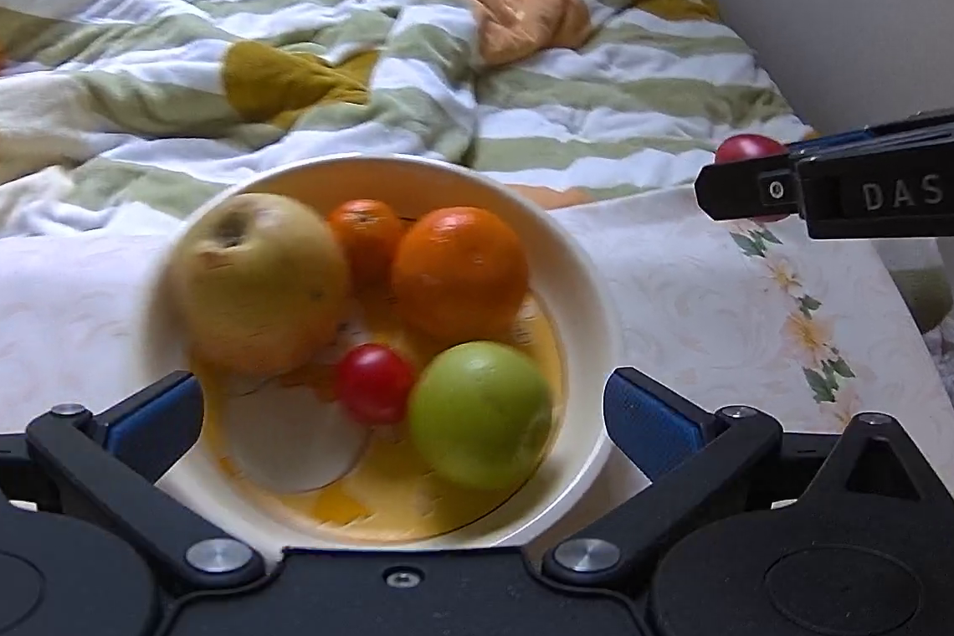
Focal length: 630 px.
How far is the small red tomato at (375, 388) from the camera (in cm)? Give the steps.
Physical span ~ 3.0 cm
Edges: (375, 344), (375, 424)
Span in pixels = 424 - 344 = 80 px
Distance from the camera = focal length * physical span / span in pixels = 630 * 3.0 / 80 = 23.6 cm
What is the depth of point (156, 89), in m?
0.620
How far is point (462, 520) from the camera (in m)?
0.209
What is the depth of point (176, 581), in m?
0.059
